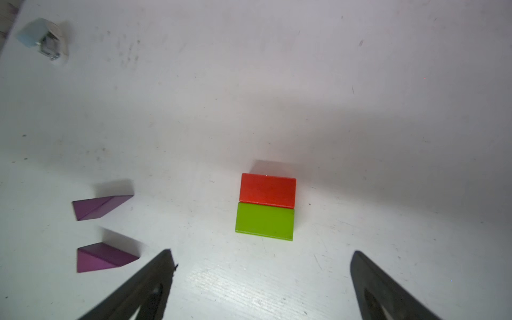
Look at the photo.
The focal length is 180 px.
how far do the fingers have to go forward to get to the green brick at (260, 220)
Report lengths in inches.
3.1

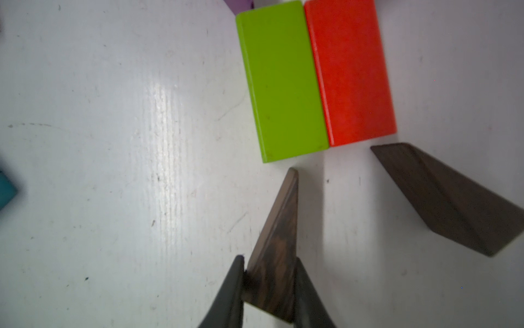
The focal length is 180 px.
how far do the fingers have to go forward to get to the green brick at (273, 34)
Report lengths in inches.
1.1

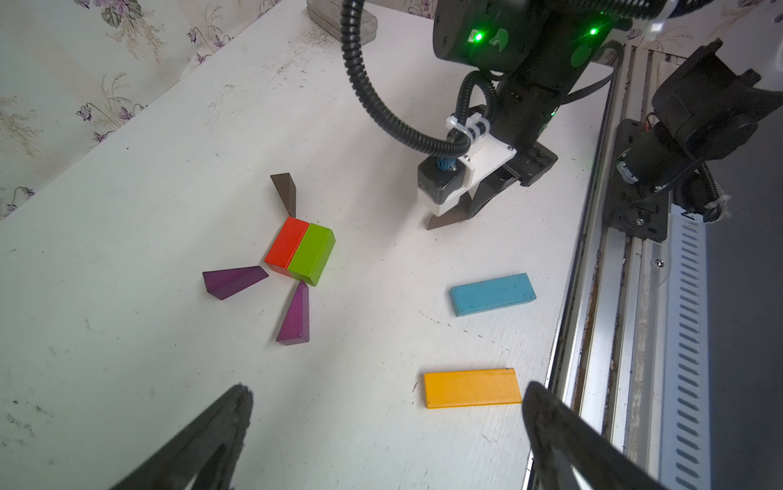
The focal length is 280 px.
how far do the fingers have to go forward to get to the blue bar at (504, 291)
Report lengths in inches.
7.4

